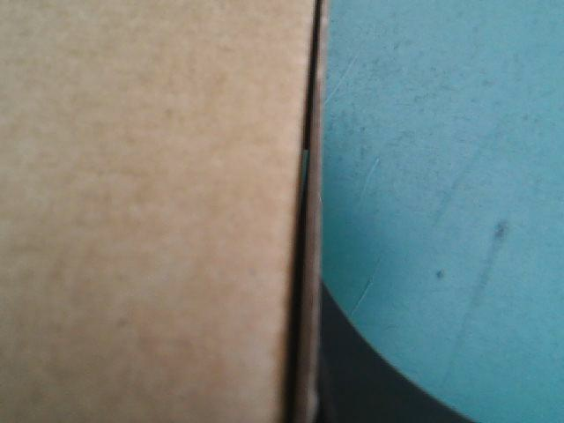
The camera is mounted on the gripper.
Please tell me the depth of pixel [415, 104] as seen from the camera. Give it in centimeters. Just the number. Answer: 23.0
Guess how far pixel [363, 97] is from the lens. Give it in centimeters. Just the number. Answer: 23.4
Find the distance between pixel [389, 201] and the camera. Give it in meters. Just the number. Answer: 0.232
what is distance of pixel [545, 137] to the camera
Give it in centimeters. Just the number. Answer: 22.2
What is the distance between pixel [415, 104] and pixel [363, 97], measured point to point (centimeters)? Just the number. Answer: 2.7
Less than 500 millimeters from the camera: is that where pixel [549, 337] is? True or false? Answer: true
